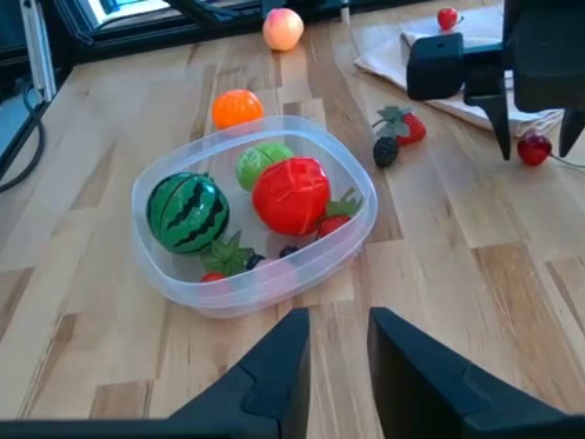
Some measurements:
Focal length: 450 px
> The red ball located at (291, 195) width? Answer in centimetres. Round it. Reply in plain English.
A gripper closing on the red ball located at (291, 195) needs an opening of about 6 cm.
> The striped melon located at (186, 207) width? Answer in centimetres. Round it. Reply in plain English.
A gripper closing on the striped melon located at (186, 207) needs an opening of about 6 cm.
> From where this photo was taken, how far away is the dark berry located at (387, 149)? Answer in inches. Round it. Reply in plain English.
In camera coordinates, the dark berry located at (387, 149) has a depth of 15 in.
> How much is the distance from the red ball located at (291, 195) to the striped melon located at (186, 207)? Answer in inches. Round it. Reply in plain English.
Going straight from the red ball located at (291, 195) to the striped melon located at (186, 207) covers 3 in.
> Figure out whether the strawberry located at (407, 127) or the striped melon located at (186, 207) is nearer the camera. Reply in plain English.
Of the two, the striped melon located at (186, 207) and the strawberry located at (407, 127), the one nearest the camera is the striped melon.
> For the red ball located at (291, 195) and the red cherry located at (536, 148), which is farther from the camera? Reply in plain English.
For the red ball located at (291, 195) versus the red cherry located at (536, 148), the deeper object is the red cherry.
